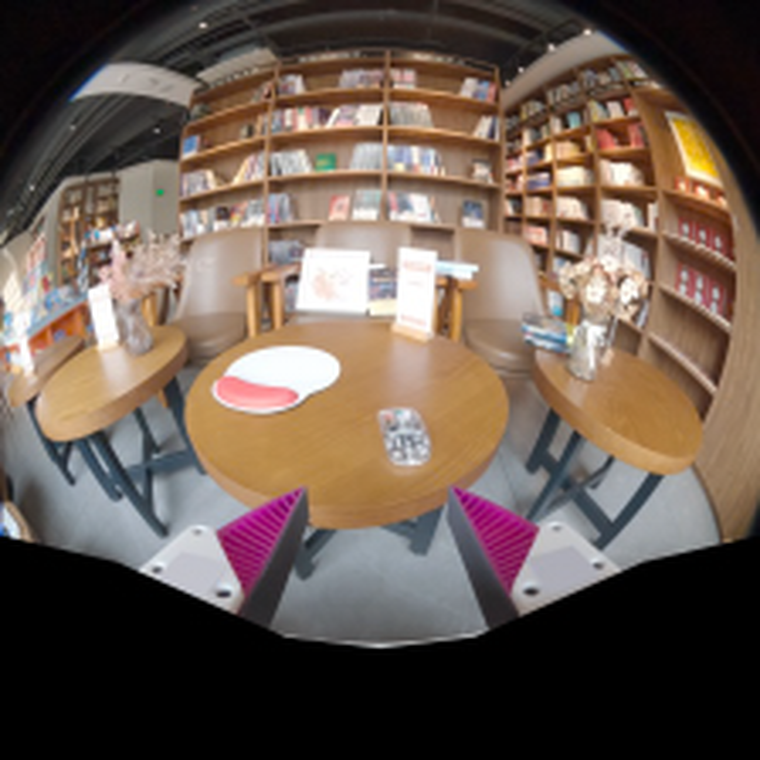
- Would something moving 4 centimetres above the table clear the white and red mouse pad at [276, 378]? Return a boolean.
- True
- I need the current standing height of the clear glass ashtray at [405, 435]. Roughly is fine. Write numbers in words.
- Two centimetres.
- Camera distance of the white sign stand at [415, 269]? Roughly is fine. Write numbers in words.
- Sixty-eight centimetres.
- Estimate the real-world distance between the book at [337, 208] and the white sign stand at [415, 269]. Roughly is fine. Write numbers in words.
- One hundred eighty-five centimetres.
